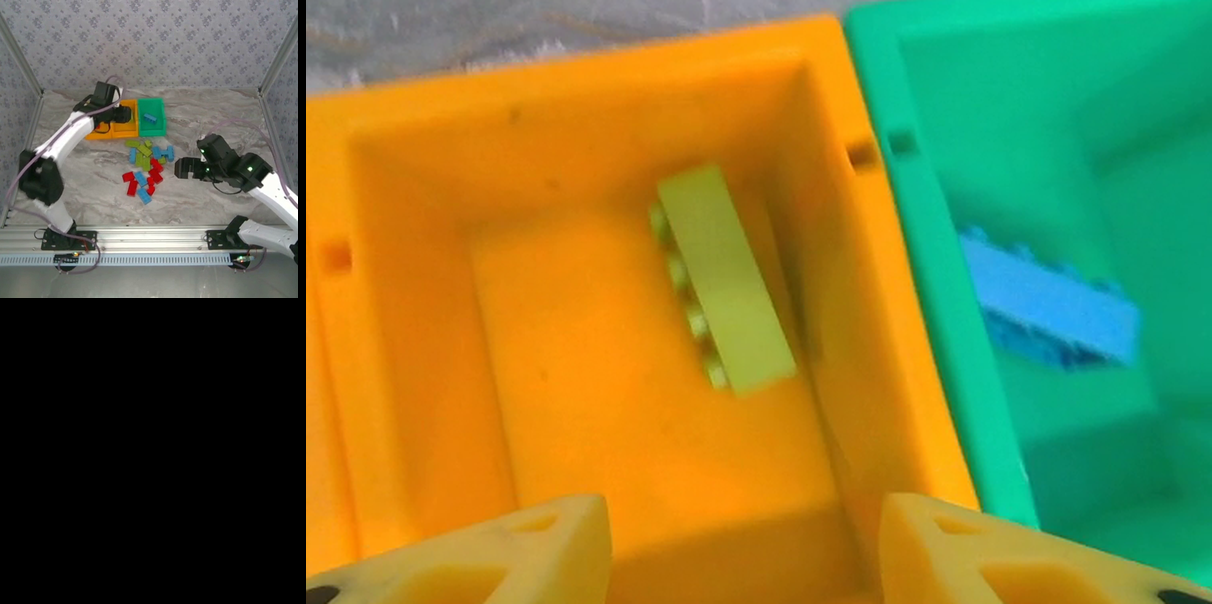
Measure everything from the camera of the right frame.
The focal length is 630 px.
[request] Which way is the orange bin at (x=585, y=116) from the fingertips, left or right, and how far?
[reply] Left: 3.7cm.
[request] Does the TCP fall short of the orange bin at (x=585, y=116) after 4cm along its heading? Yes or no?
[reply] Yes.
